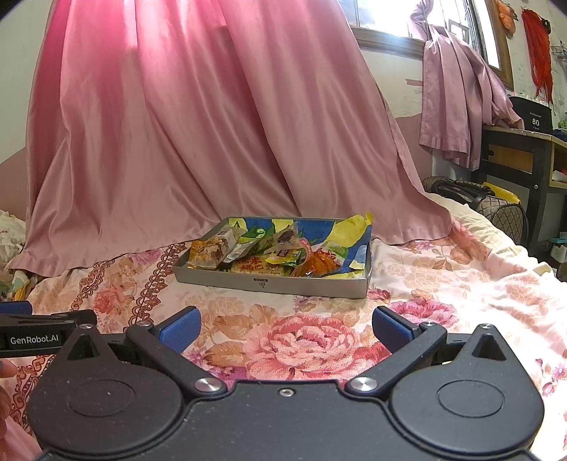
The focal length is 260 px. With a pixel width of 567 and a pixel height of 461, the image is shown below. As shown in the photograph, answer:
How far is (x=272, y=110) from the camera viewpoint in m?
0.583

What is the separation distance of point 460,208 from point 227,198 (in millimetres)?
592

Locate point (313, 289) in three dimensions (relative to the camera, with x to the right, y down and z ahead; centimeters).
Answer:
(4.2, 7.0, 40.6)

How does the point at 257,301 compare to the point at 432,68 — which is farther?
the point at 432,68

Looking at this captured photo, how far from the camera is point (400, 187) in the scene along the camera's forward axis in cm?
63.1

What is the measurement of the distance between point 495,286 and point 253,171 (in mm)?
619

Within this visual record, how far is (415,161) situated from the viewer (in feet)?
2.658

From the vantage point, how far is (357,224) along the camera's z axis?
1.896ft

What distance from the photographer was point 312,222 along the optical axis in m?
0.623

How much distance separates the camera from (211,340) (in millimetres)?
342

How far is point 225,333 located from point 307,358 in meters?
0.123

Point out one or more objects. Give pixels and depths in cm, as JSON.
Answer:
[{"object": "yellow wrapper", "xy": [354, 227], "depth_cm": 58.0}]

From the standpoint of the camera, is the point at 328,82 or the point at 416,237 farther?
the point at 328,82

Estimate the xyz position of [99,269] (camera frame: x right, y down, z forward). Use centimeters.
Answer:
(-43.3, 5.9, 50.0)

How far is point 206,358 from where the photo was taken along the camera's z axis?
31.4cm

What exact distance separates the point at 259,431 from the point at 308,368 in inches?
10.74

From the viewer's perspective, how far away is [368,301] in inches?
15.17
